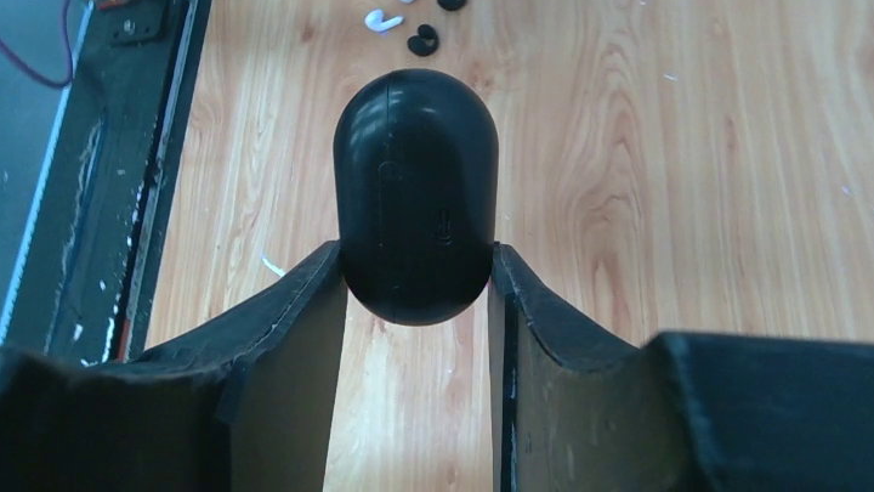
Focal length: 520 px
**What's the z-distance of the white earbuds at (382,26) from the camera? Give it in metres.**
0.442

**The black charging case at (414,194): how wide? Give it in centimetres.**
3.8

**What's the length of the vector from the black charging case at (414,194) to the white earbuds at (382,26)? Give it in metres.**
0.356

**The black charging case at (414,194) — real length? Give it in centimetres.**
6.4

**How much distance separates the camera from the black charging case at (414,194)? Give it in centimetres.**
12.0

